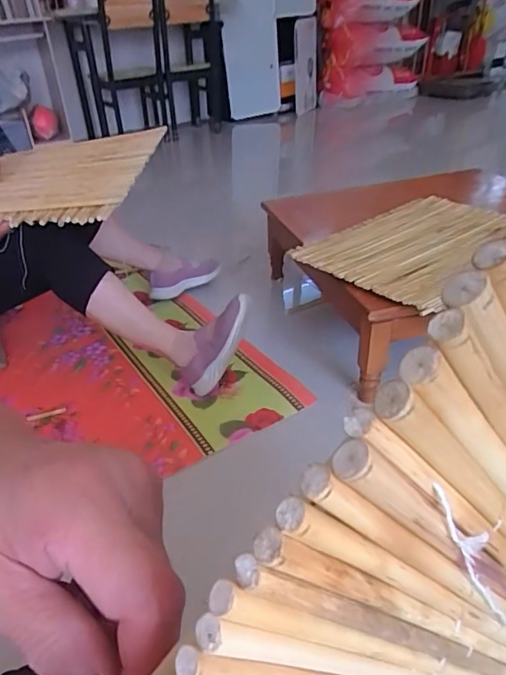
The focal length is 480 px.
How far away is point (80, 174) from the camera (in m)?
1.033

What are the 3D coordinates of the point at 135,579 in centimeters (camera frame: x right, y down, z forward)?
(-3.3, 6.7, 12.5)

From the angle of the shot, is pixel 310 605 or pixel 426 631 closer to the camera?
pixel 310 605

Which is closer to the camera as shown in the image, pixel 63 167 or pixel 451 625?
pixel 451 625

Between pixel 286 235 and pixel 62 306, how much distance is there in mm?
669

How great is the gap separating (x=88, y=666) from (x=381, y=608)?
8.4cm

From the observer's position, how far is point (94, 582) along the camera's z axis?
124mm

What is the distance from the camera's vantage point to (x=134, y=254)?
1.434 meters

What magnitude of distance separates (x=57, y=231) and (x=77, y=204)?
9.7 centimetres

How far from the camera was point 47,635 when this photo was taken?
129 mm

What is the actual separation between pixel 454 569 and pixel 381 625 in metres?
0.028

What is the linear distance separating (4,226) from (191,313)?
2.017 feet

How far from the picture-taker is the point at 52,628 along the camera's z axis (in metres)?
0.130

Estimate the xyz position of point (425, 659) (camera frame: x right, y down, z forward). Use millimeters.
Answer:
(59, 111, 159)

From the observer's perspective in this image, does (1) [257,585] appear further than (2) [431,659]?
No

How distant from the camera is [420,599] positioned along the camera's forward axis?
0.453ft

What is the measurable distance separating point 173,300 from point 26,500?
51.61 inches

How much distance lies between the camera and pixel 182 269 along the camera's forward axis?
4.665ft

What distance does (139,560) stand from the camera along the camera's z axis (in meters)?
0.128

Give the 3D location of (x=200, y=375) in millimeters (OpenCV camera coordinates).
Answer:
(-111, 82, 987)

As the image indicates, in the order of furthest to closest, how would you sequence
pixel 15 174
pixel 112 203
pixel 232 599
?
pixel 15 174, pixel 112 203, pixel 232 599

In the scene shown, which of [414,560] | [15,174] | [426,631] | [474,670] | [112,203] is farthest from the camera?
[15,174]

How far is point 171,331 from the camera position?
993mm
